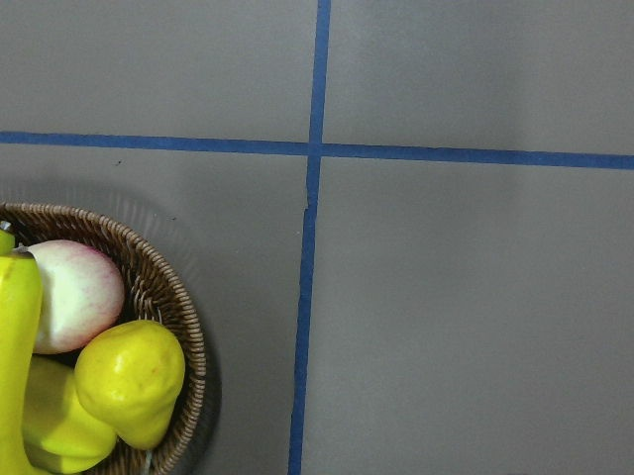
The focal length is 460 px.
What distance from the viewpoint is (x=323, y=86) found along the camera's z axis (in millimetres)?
351

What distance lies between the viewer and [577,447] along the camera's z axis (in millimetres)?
336

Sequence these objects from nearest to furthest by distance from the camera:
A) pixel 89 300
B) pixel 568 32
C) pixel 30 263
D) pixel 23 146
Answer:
pixel 30 263 < pixel 89 300 < pixel 568 32 < pixel 23 146

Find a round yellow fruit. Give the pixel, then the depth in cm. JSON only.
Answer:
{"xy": [129, 380], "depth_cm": 28.6}

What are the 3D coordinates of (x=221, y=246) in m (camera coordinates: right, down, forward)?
(-0.076, 0.009, 0.362)

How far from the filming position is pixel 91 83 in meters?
0.372

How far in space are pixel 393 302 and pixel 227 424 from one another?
16.4cm

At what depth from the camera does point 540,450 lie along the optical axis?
0.339m

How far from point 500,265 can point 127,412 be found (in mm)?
275

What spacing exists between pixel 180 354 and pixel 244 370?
64 millimetres

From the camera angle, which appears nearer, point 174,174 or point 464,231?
point 464,231

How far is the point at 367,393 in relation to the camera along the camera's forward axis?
1.156ft

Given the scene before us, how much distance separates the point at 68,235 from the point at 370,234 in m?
0.231

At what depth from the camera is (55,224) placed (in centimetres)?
34.0

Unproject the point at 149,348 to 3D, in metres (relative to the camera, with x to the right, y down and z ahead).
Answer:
(-0.110, 0.073, 0.297)

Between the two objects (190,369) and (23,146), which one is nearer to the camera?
(190,369)

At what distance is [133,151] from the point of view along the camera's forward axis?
14.53 inches

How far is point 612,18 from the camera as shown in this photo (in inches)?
12.88
